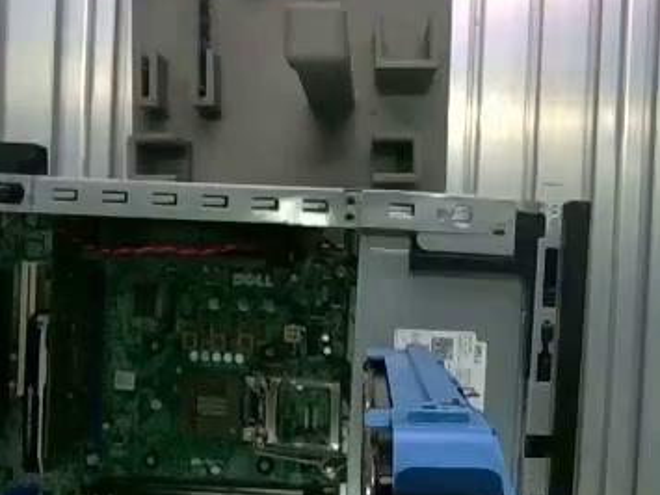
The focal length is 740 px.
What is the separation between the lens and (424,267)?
33.1 cm

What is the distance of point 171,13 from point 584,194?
0.300 meters

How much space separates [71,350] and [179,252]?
3.59 inches

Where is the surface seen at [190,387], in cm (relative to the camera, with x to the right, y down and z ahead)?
(-9.1, 9.2, 48.5)

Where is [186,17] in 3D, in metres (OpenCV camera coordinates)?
(-0.093, -0.151, 0.501)

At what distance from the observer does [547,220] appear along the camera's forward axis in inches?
12.81

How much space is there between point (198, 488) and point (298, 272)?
0.508 feet

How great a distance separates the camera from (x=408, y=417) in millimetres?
130

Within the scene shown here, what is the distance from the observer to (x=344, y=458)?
0.473 metres

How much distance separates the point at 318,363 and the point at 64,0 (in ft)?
0.979

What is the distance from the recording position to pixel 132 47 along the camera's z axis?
507 mm

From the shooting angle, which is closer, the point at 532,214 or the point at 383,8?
the point at 532,214

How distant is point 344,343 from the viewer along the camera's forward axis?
0.478 m

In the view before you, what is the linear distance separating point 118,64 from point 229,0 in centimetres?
8.7

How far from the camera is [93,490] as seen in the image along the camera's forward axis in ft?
1.571

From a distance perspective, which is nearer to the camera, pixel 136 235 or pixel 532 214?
pixel 532 214

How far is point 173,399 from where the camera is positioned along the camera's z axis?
48.6 centimetres

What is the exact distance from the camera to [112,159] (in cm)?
51.2

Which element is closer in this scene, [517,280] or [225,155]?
[517,280]

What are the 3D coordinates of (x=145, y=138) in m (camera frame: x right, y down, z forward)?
(-0.112, -0.066, 0.464)

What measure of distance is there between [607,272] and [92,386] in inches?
13.66
